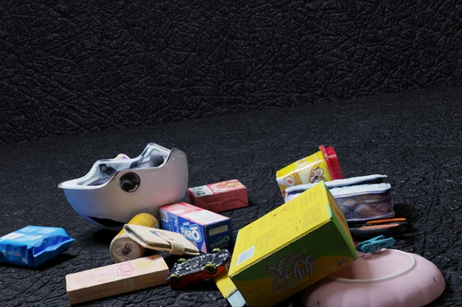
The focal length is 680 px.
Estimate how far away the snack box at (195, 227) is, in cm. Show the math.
Edge pixels: (159, 215), (231, 240)
Physical span ~ 14.1 cm
Span in pixels = sqrt((231 - 159)**2 + (240 - 215)**2) = 76 px
Distance from the camera = focal length * physical span / span in pixels = 680 * 14.1 / 76 = 126.2 cm
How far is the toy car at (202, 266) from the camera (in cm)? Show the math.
Edge pixels: (168, 277), (230, 257)
Physical span ~ 9.9 cm
Span in pixels = sqrt((230 - 168)**2 + (277 - 257)**2) = 65 px
Distance from the camera = focal length * physical span / span in pixels = 680 * 9.9 / 65 = 103.6 cm
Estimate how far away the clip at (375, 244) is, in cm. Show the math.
Edge pixels: (356, 248), (394, 239)
Physical span ~ 5.5 cm
Span in pixels = sqrt((394 - 356)**2 + (248 - 239)**2) = 39 px
Distance from the camera = focal length * physical span / span in pixels = 680 * 5.5 / 39 = 95.9 cm
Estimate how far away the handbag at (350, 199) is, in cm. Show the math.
Edge pixels: (284, 201), (391, 185)
Physical span ~ 19.6 cm
Span in pixels = sqrt((391 - 284)**2 + (201 - 185)**2) = 108 px
Distance from the camera = focal length * physical span / span in pixels = 680 * 19.6 / 108 = 123.4 cm
